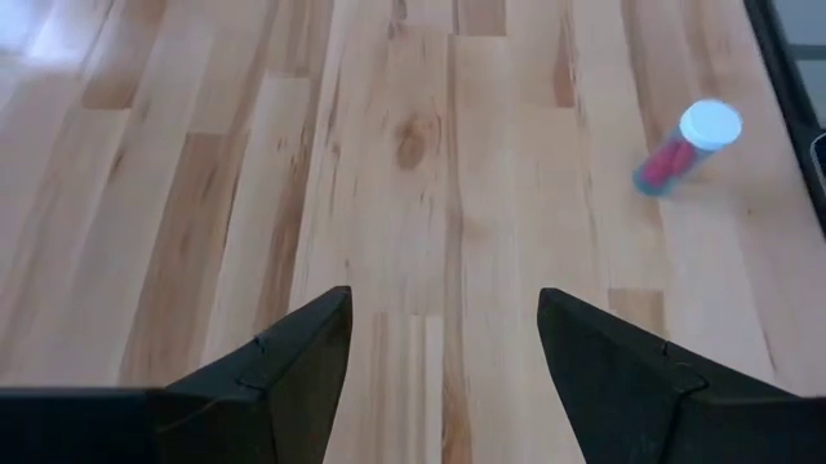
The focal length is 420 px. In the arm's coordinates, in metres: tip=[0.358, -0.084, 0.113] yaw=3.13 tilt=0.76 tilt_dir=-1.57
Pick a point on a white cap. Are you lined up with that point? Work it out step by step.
White cap: at (710, 121)
Going straight down, the gripper lands at: (439, 364)
Gap right in the picture ≈ 0.138 m
Gap up in the picture ≈ 0.108 m
Picture right, in the arm's axes = (cos(yaw), sin(yaw)) = (cos(3.13), sin(3.13)) = (-1.000, 0.012)
Picture up, in the arm's axes = (-sin(yaw), cos(yaw)) = (-0.012, -1.000)
Move = gap right × picture right + gap up × picture up = 0.138 × (-1.000, 0.012) + 0.108 × (-0.012, -1.000) = (-0.139, -0.106) m
Goal = tip + move = (0.358, -0.084) + (-0.139, -0.106) = (0.219, -0.190) m
Length of the move = √((-0.139)² + (-0.106)²) = 0.175 m
Lined up (within 0.02 m)? 0.175 ≥ 0.02, so no
